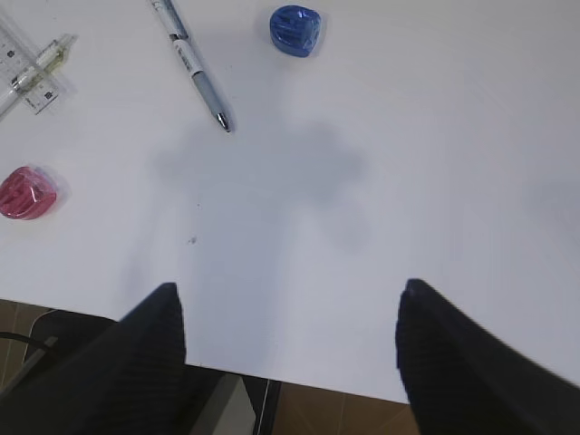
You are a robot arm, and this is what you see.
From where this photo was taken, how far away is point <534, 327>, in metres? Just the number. 0.354
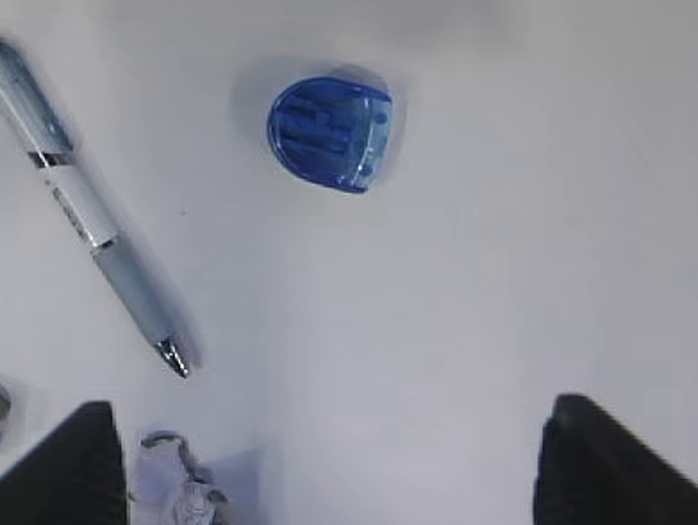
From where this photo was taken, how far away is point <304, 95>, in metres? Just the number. 0.293
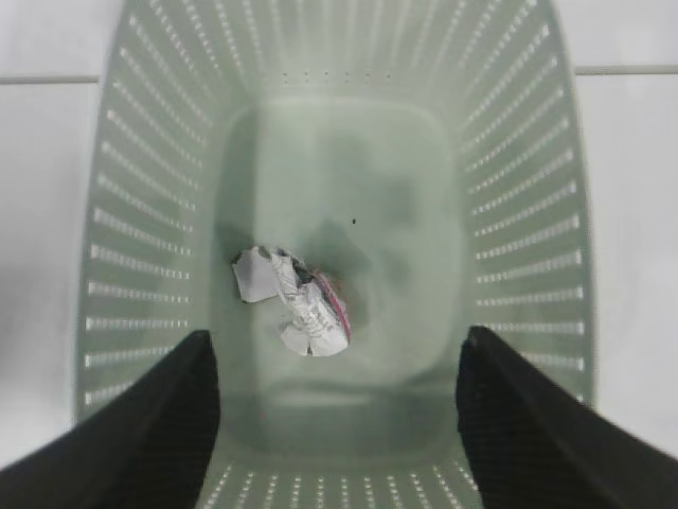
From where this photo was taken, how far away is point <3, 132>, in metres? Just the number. 0.256
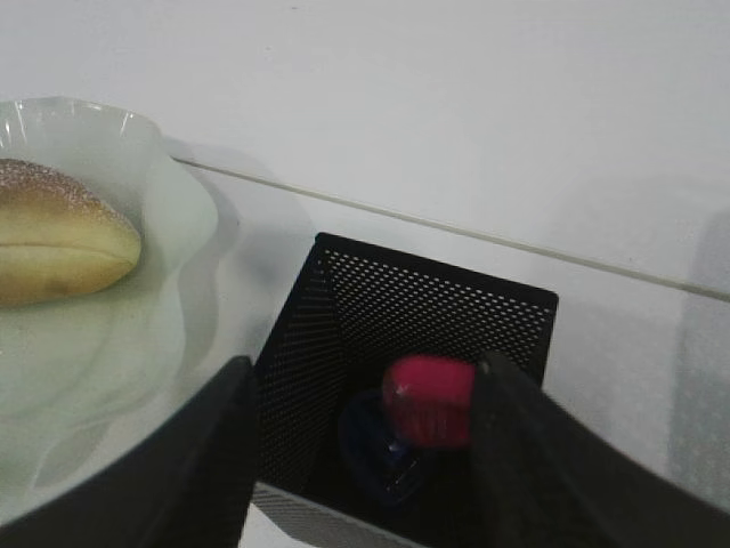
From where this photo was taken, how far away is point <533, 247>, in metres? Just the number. 0.288
